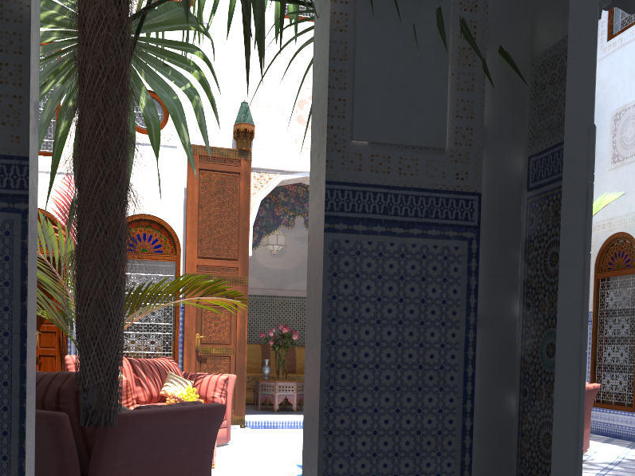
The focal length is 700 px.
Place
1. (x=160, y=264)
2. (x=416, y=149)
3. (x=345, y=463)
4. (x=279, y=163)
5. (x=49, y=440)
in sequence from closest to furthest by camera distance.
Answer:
1. (x=345, y=463)
2. (x=416, y=149)
3. (x=49, y=440)
4. (x=279, y=163)
5. (x=160, y=264)

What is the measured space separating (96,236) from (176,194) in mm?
4407

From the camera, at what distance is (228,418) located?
5.24 meters

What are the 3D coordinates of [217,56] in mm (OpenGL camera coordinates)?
(-904, 1597, -6642)

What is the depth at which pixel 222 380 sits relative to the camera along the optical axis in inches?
205

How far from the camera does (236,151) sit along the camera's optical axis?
6478 millimetres

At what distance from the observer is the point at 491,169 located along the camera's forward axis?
1.97 meters

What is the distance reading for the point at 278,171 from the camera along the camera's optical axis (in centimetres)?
663

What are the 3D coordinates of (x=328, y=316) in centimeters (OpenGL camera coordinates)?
(3, -20, -178)

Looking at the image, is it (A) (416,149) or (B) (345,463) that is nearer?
(B) (345,463)

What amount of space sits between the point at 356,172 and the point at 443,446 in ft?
2.46

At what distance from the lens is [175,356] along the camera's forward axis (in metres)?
6.14

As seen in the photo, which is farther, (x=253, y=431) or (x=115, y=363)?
(x=253, y=431)

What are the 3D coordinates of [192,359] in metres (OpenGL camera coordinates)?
(-1.10, -1.06, -6.07)

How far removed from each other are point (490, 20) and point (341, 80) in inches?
18.2

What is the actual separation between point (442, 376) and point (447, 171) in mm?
542

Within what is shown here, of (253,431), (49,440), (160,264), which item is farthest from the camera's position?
(160,264)

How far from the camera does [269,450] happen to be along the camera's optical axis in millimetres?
5038

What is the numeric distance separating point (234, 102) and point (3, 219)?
5.14 meters

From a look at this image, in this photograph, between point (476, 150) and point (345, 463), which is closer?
point (345, 463)

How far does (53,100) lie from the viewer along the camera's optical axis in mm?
2928

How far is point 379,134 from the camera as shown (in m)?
1.88

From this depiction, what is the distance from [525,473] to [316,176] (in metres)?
0.95
